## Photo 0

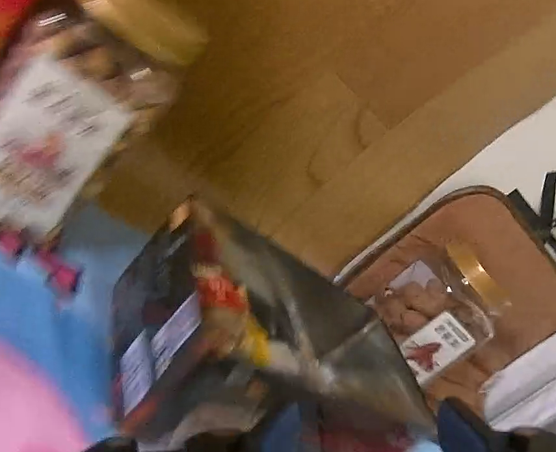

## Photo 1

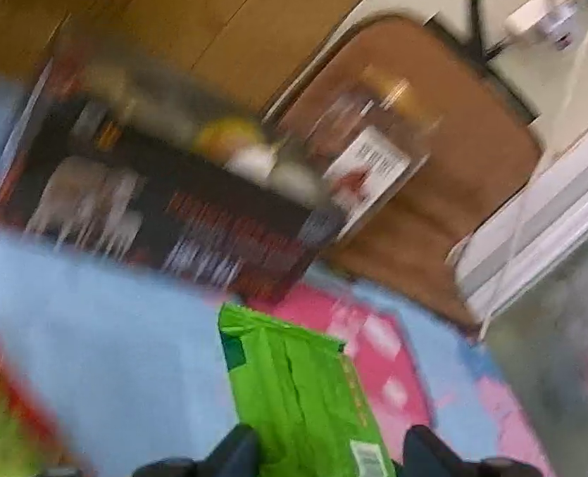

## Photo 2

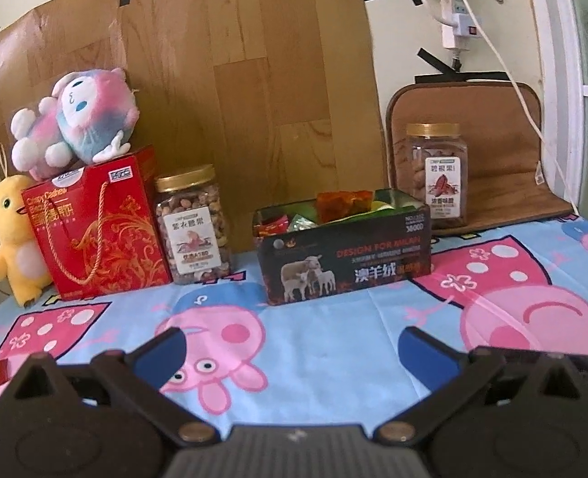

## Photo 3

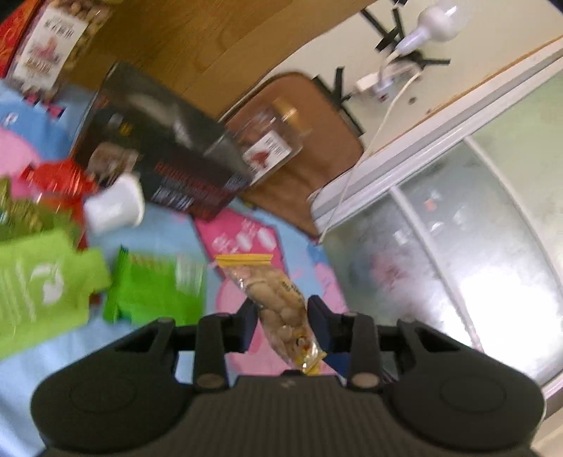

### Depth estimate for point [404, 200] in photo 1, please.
Estimated at 627 millimetres.

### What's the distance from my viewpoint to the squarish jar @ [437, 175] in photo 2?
Its depth is about 462 millimetres.

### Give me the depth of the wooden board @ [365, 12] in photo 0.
It's 346 millimetres away.

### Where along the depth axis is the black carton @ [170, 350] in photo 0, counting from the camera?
Somewhere near 207 millimetres.

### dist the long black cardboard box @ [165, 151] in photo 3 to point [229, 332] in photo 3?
They're about 180 millimetres apart.

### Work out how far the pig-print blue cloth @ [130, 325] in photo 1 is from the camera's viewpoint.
245 millimetres.

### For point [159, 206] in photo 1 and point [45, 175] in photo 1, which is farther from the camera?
That would be point [159, 206] in photo 1.

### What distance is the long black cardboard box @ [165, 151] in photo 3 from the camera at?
206 millimetres, roughly.

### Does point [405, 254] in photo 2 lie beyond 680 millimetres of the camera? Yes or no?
No

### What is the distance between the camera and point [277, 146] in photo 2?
Close to 537 millimetres.

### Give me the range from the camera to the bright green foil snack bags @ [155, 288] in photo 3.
Its depth is about 180 millimetres.

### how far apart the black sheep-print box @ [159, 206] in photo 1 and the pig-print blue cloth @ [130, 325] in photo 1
approx 61 millimetres

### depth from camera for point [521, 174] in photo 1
I'd estimate 659 millimetres.

